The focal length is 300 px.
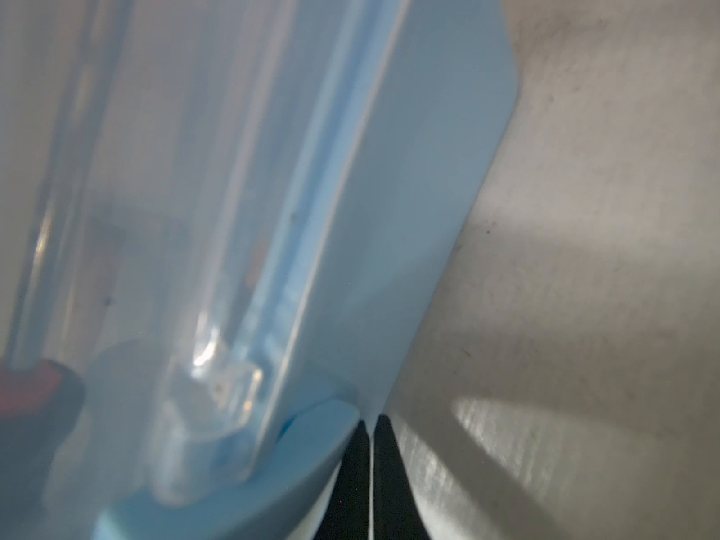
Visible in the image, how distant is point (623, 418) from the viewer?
0.245ft

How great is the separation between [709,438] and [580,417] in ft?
0.075

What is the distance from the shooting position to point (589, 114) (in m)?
0.080

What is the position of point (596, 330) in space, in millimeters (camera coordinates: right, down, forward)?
(61, 14, 78)

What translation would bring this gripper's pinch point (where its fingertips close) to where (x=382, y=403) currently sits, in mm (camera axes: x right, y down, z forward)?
(8, -5, 15)

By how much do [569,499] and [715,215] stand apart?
0.237 feet

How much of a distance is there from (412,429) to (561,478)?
0.043 m

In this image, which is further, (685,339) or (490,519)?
(490,519)

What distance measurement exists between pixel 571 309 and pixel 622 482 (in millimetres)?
40

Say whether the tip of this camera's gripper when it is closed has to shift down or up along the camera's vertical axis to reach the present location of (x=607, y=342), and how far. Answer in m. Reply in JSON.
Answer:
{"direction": "up", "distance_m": 0.033}

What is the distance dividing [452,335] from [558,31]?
88mm

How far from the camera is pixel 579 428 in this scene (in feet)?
0.261

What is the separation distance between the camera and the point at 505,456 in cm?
8.9

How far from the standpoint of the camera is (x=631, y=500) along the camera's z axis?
73 mm

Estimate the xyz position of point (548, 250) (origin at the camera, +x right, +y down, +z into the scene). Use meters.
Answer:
(0.053, -0.005, 0.085)

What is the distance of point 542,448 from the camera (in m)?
0.084

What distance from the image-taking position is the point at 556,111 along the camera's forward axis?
0.277 feet

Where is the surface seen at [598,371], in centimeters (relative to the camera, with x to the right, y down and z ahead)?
(6.1, 2.4, 7.8)

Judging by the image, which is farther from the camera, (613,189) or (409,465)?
(409,465)

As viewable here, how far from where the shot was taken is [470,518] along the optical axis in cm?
9.4

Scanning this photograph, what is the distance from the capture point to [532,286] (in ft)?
0.285

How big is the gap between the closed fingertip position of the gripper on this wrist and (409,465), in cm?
2.4

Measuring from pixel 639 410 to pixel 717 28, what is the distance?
0.083 meters
